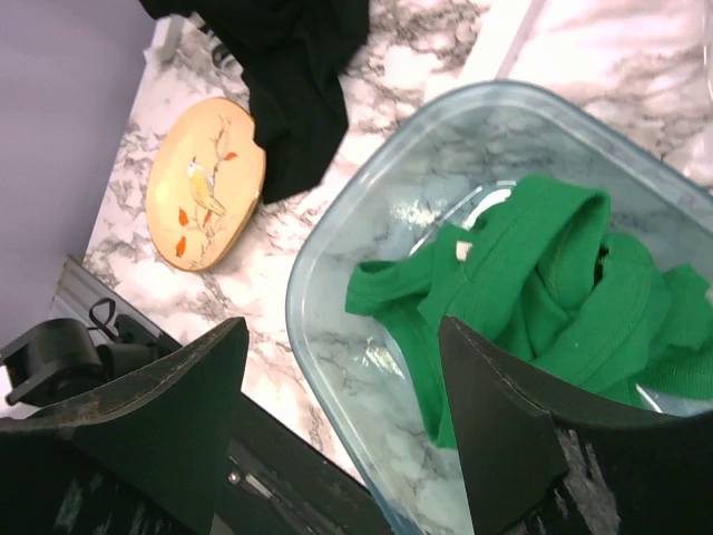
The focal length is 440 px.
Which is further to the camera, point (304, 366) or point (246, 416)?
point (246, 416)

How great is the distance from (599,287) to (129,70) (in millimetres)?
716

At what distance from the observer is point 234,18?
1.316 feet

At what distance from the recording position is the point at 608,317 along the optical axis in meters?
0.211

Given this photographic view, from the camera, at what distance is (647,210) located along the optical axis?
11.08 inches

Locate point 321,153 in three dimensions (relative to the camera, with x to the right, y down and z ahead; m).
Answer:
(-0.038, -0.115, 0.432)

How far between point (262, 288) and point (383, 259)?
6.33 inches

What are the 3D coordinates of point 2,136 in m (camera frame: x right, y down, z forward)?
(-0.474, -0.177, 0.574)

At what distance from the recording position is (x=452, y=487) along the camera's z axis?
1.095 feet

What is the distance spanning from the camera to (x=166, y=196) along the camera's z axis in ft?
1.801

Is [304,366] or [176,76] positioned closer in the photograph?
[304,366]

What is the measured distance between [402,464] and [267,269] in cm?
23.3

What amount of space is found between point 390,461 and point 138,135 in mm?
566

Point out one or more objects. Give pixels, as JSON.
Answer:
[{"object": "clear tub", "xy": [446, 157]}]

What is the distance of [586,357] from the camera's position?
217 millimetres

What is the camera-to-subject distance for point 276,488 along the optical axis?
0.419 m

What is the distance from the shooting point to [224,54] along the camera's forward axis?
52.6cm

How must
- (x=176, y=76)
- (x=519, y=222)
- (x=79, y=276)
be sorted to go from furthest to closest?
(x=79, y=276), (x=176, y=76), (x=519, y=222)
